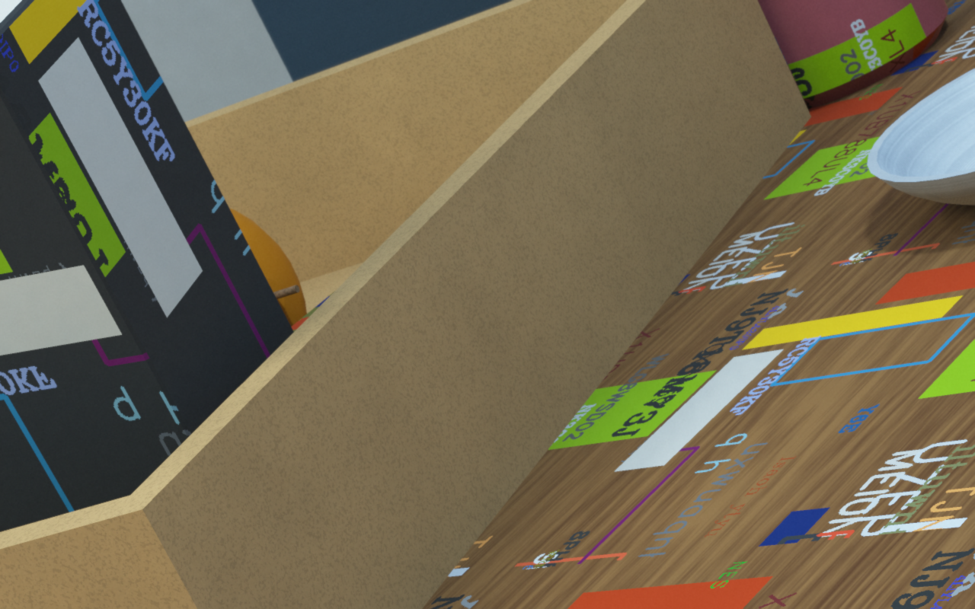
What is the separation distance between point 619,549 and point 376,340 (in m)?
0.089

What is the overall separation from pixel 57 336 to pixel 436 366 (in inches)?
4.20

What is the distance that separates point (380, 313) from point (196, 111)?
2.679 feet

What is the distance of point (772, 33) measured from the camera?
3.301 feet

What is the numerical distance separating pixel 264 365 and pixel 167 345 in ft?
0.083

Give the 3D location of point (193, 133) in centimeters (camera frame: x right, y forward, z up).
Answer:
(-11.2, 111.2, 6.5)

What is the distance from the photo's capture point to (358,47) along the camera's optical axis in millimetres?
4383

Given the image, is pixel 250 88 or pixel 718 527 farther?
pixel 250 88

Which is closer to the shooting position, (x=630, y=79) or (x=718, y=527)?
(x=718, y=527)

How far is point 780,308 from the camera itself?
0.842 m

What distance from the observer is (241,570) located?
69.8 centimetres

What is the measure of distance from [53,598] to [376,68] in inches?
15.87

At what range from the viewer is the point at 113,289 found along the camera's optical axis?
72.5 centimetres

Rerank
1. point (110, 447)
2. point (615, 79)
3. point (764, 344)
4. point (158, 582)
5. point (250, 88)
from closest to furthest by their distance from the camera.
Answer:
point (158, 582), point (110, 447), point (764, 344), point (615, 79), point (250, 88)

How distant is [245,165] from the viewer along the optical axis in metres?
1.109

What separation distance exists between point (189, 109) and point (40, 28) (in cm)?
85.6

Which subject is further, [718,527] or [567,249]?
[567,249]

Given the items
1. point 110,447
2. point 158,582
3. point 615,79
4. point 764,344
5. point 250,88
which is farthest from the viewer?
point 250,88

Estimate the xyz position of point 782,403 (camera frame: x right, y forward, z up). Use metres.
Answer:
(0.078, 0.771, -0.026)

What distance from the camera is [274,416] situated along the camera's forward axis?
0.724 m

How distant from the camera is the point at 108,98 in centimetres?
73.4

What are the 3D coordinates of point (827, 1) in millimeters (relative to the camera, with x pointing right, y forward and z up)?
(117, 1002, 104)

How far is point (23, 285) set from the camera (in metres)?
0.734
